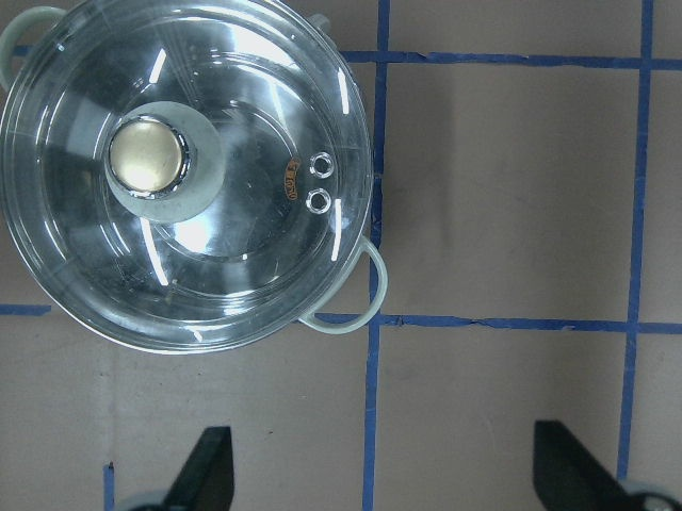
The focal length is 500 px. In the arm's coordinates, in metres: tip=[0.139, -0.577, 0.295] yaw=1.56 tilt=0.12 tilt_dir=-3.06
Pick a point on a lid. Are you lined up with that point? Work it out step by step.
Lid: at (246, 213)
Going straight down, the gripper lands at: (361, 321)
Error right in the image ≈ -0.095 m
Error up in the image ≈ 0.097 m
Image right, in the arm's axes = (cos(yaw), sin(yaw)) = (cos(1.56), sin(1.56)) = (0.011, 1.000)
Image up, in the arm's axes = (-sin(yaw), cos(yaw)) = (-1.000, 0.011)
Move = error right * image right + error up * image up = -0.095 * (0.011, 1.000) + 0.097 * (-1.000, 0.011) = (-0.098, -0.094) m
Goal = tip + move = (0.139, -0.577) + (-0.098, -0.094) = (0.041, -0.671) m
Length of the move = sqrt((-0.098)^2 + (-0.094)^2) = 0.136 m
Lined up (within 0.02 m)? 0.136 >= 0.02, so no
